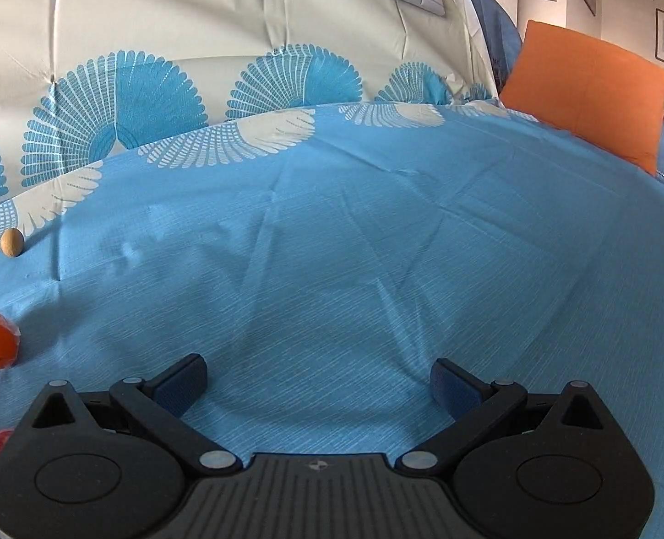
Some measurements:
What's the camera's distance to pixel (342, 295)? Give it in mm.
186 mm
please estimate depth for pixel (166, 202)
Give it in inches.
10.7 in
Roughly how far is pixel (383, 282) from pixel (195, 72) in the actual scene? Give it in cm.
40.7 cm
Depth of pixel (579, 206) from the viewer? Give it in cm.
31.5 cm
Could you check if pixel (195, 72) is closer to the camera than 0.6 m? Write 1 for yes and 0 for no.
1
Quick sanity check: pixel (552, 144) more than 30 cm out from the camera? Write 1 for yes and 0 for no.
1
